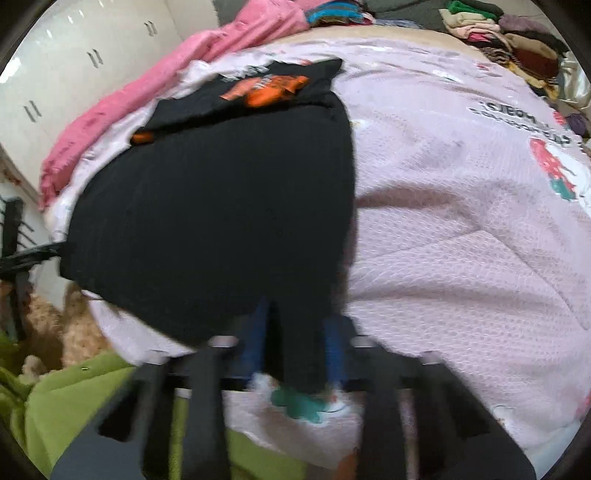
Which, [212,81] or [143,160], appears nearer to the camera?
[143,160]

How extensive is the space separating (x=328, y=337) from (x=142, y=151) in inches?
14.55

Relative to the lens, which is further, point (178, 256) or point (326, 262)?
point (178, 256)

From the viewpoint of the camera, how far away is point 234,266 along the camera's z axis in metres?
0.130

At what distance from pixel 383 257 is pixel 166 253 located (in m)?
0.146

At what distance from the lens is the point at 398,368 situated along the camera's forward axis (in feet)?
0.201

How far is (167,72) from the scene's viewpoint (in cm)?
58.1

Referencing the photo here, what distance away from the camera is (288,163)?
16.4 cm

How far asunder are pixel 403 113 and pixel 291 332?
8.95 inches

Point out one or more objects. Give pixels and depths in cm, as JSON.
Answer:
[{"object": "lilac blanket", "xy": [462, 240], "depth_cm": 10.9}]

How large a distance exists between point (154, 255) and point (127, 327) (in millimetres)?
62

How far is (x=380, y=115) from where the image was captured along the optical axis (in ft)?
0.618

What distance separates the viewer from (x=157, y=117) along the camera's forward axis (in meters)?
0.359

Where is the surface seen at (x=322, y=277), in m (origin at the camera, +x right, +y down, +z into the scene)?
(0.015, 0.018, 0.113)

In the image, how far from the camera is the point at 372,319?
0.101 m

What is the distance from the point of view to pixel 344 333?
3.32 inches

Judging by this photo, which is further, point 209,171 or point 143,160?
point 143,160

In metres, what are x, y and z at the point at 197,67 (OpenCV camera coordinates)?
(-0.350, -0.636, 0.583)
